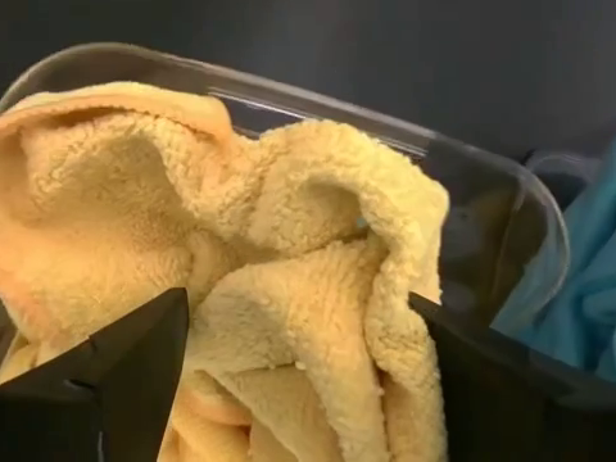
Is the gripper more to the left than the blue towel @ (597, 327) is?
yes
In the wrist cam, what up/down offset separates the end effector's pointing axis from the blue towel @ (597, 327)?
It's 4.2 cm down.
